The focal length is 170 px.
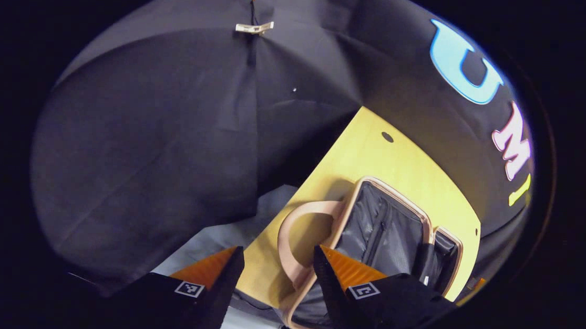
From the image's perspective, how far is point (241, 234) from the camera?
0.797 metres

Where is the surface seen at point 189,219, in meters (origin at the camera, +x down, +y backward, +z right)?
(0.252, -0.556, -0.419)

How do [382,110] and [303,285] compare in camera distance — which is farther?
[382,110]

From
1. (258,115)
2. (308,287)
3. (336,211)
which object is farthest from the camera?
(258,115)

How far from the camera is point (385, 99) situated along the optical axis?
51.8 centimetres

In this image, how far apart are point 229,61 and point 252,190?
0.529 metres

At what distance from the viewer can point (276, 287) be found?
0.599 feet

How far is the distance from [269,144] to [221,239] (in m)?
0.630

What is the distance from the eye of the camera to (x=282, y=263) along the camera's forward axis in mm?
172

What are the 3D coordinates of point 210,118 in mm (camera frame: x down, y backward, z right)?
(-135, -377, -207)

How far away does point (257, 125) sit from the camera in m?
0.524

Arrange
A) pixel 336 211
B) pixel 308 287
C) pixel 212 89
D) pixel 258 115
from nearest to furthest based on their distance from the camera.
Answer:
pixel 308 287 < pixel 336 211 < pixel 212 89 < pixel 258 115

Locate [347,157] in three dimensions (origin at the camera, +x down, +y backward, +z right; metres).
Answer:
(-0.022, -0.404, 0.137)

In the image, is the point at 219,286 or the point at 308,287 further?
the point at 308,287

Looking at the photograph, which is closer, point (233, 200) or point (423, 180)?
point (423, 180)

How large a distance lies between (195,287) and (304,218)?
0.728 feet

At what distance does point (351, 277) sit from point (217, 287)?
0.079 metres

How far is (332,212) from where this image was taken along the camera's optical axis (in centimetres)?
24.0

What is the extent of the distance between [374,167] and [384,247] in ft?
0.820

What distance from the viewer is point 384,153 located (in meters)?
0.463

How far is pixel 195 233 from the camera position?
2.232ft

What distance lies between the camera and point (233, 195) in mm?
611

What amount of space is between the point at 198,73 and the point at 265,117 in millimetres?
275
